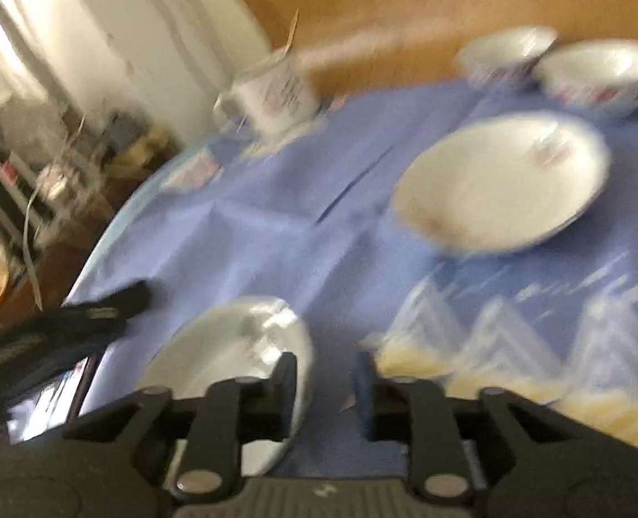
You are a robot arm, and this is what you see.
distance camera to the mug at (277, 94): 447 millimetres
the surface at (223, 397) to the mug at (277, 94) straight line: 422 millimetres
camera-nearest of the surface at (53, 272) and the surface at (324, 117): the surface at (324, 117)
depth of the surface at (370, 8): 433 millimetres
